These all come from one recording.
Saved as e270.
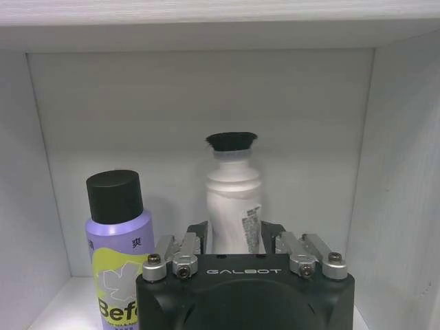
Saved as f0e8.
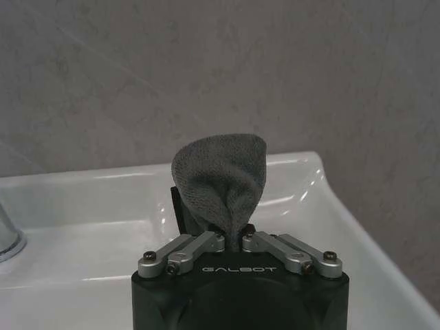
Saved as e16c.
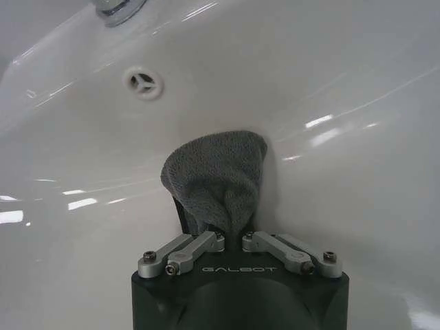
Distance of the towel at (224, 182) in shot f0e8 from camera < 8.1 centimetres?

no

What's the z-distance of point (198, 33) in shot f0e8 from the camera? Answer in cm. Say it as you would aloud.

twenty-nine centimetres

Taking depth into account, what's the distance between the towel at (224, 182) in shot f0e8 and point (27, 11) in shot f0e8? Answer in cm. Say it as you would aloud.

twenty-eight centimetres

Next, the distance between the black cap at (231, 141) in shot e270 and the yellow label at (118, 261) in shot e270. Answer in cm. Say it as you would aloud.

eleven centimetres

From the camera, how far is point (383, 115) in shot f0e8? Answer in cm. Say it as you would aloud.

thirty-five centimetres

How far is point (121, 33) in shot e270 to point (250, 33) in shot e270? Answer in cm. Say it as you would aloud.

seven centimetres

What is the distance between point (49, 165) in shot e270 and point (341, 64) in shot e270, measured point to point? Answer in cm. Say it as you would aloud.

twenty-five centimetres

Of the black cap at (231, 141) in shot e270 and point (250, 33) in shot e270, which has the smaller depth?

point (250, 33) in shot e270

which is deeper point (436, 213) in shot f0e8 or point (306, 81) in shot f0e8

point (436, 213) in shot f0e8

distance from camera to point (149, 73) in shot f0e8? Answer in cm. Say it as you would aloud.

thirty centimetres

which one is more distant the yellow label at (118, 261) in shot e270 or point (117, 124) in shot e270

point (117, 124) in shot e270

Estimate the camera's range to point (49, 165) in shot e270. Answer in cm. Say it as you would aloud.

twenty-three centimetres

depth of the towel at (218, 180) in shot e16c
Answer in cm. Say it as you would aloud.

eighteen centimetres

